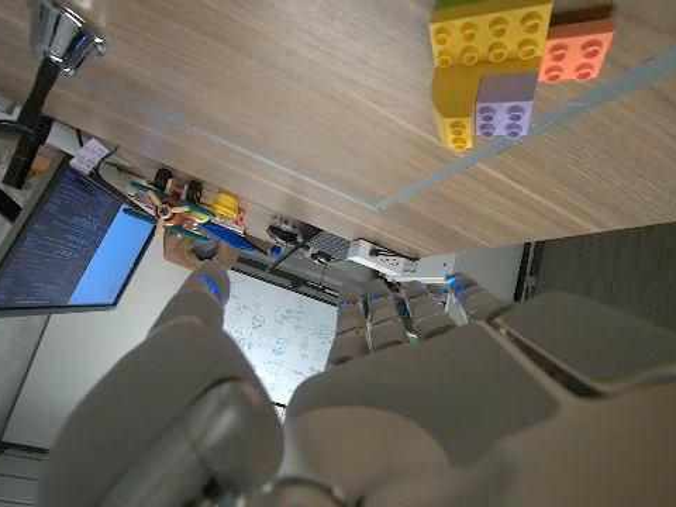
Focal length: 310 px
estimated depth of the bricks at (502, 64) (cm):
21.0
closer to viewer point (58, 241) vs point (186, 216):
point (58, 241)
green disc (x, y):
Not visible.
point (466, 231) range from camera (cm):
56.6
